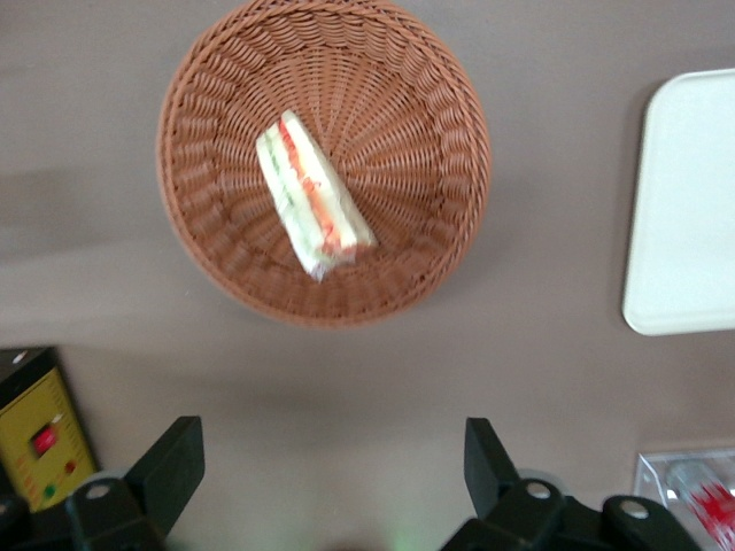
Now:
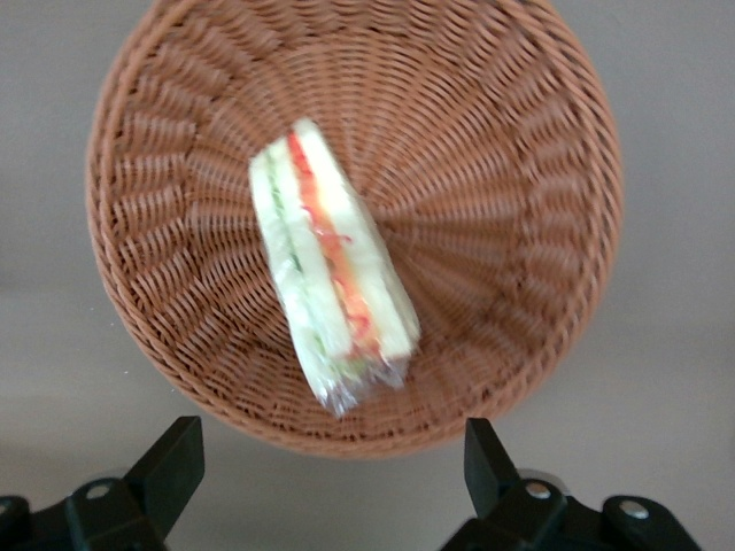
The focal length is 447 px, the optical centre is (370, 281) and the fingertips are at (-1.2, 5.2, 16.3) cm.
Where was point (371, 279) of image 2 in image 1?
[333, 204]
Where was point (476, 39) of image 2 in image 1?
[390, 49]
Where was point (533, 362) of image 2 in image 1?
[448, 254]
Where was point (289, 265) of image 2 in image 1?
[286, 202]
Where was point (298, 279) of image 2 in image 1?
[291, 209]
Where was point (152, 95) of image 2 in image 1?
[191, 106]
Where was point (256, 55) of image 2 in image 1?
[252, 70]
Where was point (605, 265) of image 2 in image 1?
[484, 187]
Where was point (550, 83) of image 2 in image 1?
[436, 74]
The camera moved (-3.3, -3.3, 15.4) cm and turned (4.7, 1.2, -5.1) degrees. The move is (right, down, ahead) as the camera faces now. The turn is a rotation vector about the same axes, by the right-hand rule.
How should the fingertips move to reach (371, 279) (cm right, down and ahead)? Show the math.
Same point in image 1: (333, 204)
Lens distortion: small
Corrected for the turn = (333, 204) rotated by (-4.7, -1.2, 5.1) degrees = (329, 238)
Disparity in x = 329 - 371 = -42 px
Pixels from centre = 329 - 370 = -41 px
Depth = (focal length * move right - pixels from centre * move ahead) / disparity = (447 * (-3.3) - (-41) * 15.4) / (-42) = (-1475.1 - (-631.4)) / (-42) = -843.7 / (-42) = 20.1 cm
Right of the camera = (x - centre x) * depth / focal length = (371 - 370) * 20.1 / 447 = 0.0 cm
Down from the camera = (y - centre y) * depth / focal length = (279 - 281) * 20.1 / 447 = -0.1 cm
Offset = (right, down, depth) - fingertips = (0.0, -0.1, 20.1) - (-1.2, 5.2, 16.3) = (1.2, -5.3, 3.8) cm
Between the fingers? no
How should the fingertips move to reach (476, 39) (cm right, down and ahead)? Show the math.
Same point in image 1: (390, 49)
Lens distortion: small
Corrected for the turn = (390, 49) rotated by (-4.7, -1.2, 5.1) degrees = (398, 96)
Disparity in x = 398 - 476 = -78 px
Pixels from centre = 398 - 370 = 28 px
Depth = (focal length * move right - pixels from centre * move ahead) / disparity = (447 * (-3.3) - 28 * 15.4) / (-78) = (-1475.1 - 431.2) / (-78) = -1906.3 / (-78) = 24.4 cm
Right of the camera = (x - centre x) * depth / focal length = (476 - 370) * 24.4 / 447 = 5.8 cm
Down from the camera = (y - centre y) * depth / focal length = (39 - 281) * 24.4 / 447 = -13.2 cm
Offset = (right, down, depth) - fingertips = (5.8, -13.2, 24.4) - (-1.2, 5.2, 16.3) = (7.0, -18.4, 8.1) cm
Between the fingers? no
